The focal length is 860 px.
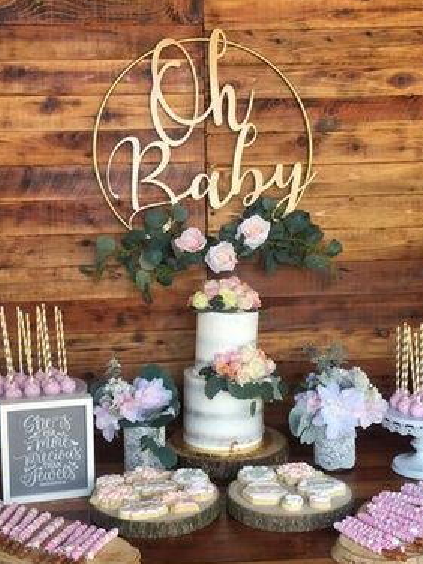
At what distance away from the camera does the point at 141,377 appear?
248 cm

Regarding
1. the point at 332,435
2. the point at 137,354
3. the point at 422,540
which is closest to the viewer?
the point at 422,540

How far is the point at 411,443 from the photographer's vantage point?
255 cm

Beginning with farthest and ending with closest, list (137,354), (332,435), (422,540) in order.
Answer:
(137,354), (332,435), (422,540)

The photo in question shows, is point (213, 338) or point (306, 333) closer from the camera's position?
point (213, 338)

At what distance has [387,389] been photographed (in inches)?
117

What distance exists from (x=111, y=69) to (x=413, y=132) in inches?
40.0

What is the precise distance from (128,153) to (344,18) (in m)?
0.83

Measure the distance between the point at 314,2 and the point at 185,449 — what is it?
1480 mm

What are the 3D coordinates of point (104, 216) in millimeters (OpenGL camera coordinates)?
(-348, 212, -2798)

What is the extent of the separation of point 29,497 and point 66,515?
134mm

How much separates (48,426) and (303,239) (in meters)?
1.02

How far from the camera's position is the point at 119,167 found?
9.15ft

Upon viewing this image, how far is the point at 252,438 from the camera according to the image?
2503 millimetres

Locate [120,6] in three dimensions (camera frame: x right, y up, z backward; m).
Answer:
(-0.29, 0.87, -2.73)

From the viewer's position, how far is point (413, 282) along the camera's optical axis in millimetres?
2946

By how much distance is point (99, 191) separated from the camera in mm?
2787

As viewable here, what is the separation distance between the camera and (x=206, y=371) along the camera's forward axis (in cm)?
244

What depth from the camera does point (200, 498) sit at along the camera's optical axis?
2183mm

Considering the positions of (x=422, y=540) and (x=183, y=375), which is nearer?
(x=422, y=540)

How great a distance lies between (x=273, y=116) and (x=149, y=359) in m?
0.90

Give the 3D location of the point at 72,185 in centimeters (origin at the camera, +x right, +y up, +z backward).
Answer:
(-45, 31, -278)
